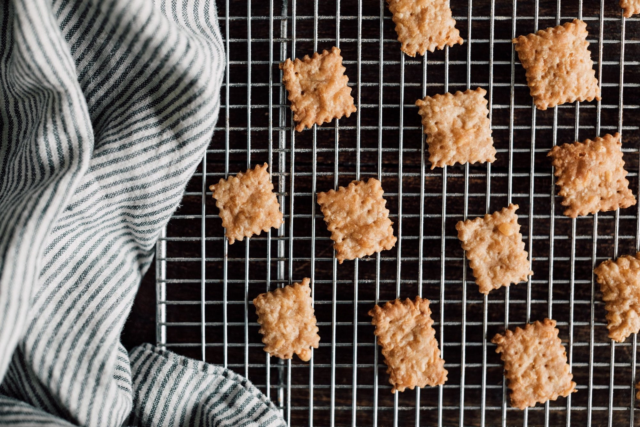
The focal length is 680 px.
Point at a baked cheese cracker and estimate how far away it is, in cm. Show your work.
Position in the image: (408, 343)
Edge pixels: (394, 301), (423, 386)
Size in pixels = √((423 − 394)² + (386 − 301)²) = 90 px
True size ≈ 4.0 cm
Distance from the camera = focal length × true size ÷ size in pixels = 680 × 4.0 ÷ 90 = 30.2 cm
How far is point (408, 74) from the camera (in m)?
0.310
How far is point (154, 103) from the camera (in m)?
0.282
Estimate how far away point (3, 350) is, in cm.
25.9
